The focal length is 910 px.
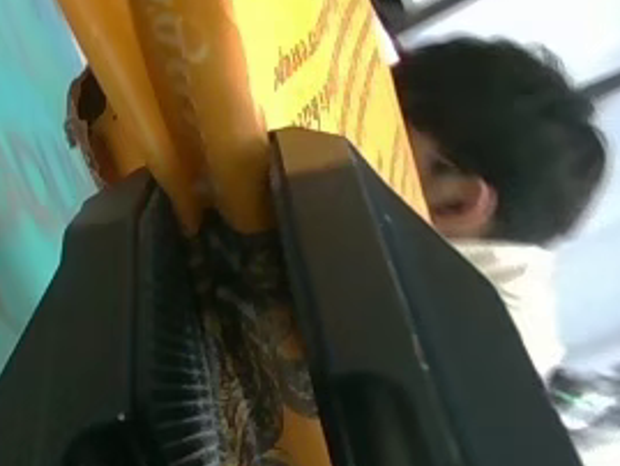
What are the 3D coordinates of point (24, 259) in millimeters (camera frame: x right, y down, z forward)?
(-82, 8, 256)

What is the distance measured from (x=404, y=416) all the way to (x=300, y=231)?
0.017m

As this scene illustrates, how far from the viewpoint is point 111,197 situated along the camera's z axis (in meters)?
0.085

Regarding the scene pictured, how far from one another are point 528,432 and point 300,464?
35 millimetres

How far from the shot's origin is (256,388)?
0.307 feet

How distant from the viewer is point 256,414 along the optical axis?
0.095 meters

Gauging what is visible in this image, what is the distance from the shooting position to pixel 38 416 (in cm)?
6.8

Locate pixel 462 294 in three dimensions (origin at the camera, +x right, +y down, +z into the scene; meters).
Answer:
(0.012, 0.005, 0.074)

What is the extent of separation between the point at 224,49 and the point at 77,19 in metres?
0.013

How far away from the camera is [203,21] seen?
0.077 metres

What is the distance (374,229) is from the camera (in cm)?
7.7

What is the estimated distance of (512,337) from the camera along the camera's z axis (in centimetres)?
7.2

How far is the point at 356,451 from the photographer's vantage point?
0.068 meters

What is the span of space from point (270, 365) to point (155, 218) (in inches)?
0.78

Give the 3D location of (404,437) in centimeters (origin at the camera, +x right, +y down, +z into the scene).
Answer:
(0.6, 1.4, 6.7)

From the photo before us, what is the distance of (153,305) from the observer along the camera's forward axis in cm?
7.5
